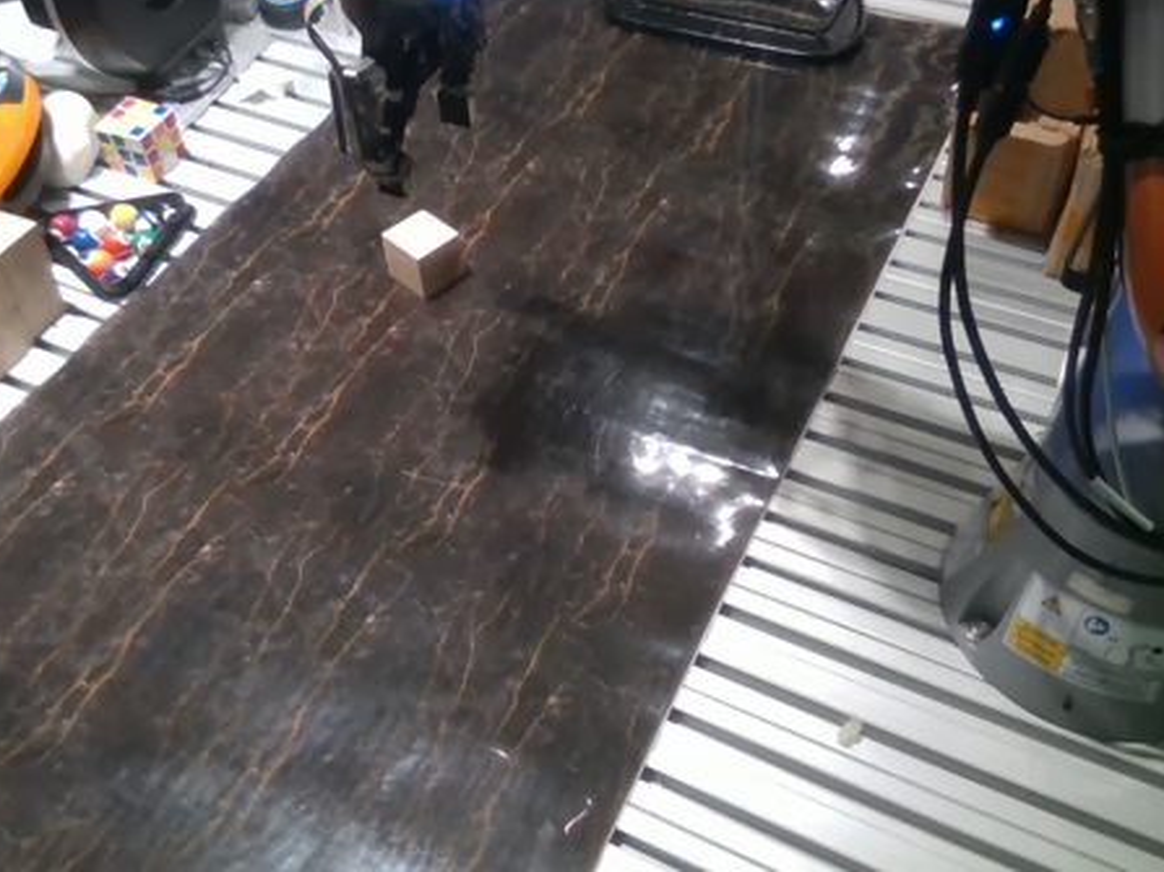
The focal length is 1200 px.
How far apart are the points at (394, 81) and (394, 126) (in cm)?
2.8
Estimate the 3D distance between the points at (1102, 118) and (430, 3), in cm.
39.4
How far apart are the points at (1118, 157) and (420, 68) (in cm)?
42.9
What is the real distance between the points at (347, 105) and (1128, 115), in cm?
45.0
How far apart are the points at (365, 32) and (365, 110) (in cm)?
4.7
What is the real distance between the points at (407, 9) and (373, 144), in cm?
8.6
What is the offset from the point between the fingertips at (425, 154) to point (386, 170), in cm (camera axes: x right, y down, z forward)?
-1.9, 2.1, -5.2
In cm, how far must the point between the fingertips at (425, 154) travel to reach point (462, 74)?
6.1
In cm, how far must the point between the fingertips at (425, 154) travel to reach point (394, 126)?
7.1
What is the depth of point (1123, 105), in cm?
49.6
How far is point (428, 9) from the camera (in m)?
0.720
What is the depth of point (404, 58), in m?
0.754
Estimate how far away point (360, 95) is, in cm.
72.4
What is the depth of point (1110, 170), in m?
0.513
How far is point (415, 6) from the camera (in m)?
0.715
